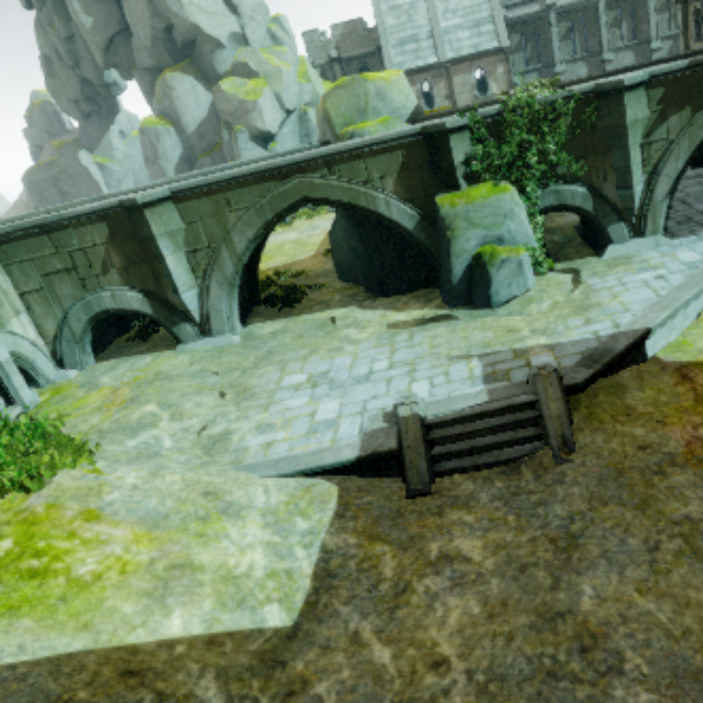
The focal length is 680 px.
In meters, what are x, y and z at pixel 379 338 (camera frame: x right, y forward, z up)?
(0.95, 19.91, 0.28)

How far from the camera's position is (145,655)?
1012cm

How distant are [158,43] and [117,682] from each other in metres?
50.7

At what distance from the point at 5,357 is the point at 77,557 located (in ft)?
37.4

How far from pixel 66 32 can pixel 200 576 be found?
6426 cm

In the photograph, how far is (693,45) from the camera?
1449 inches

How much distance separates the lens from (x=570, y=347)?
15560 millimetres

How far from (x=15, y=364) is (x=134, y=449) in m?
8.88

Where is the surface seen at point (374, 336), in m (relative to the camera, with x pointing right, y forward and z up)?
(0.84, 20.19, 0.35)

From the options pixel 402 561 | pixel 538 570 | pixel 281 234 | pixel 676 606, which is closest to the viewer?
pixel 676 606

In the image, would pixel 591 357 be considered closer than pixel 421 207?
Yes

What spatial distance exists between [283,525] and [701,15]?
36500mm

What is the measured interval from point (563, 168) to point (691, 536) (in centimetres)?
1353

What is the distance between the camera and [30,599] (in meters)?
11.0

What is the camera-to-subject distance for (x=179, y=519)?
42.6 feet

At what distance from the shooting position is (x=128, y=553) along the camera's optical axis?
1215 centimetres

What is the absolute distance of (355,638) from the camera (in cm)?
1031

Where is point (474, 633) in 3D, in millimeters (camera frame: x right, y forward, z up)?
(1847, 9536, -4209)

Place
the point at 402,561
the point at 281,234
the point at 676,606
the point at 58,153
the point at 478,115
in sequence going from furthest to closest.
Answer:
the point at 58,153, the point at 281,234, the point at 478,115, the point at 402,561, the point at 676,606

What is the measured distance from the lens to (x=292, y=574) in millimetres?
11618

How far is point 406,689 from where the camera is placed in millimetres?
9083

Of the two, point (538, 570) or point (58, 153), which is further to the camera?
point (58, 153)

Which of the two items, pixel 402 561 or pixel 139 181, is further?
pixel 139 181
